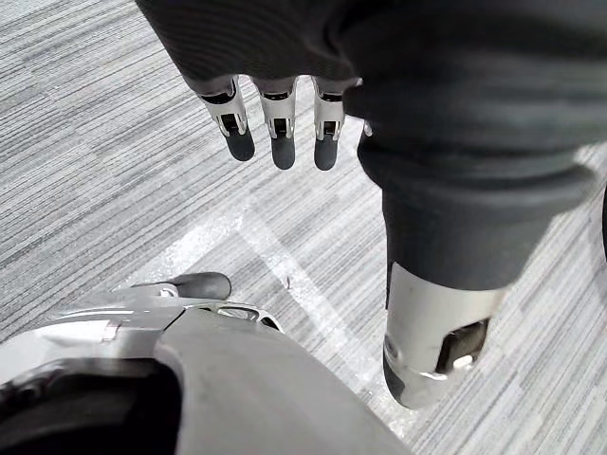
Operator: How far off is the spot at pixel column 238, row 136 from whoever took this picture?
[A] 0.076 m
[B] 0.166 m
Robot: B
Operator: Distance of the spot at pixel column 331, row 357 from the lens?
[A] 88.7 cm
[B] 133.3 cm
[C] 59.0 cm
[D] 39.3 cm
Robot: C
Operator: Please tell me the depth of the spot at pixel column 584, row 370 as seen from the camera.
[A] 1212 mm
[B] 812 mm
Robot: B
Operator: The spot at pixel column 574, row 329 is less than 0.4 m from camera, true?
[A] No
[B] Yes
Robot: A
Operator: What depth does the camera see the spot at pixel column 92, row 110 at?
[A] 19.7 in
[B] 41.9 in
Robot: A
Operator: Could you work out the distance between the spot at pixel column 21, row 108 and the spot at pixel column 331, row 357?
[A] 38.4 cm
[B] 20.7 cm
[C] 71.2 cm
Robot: C
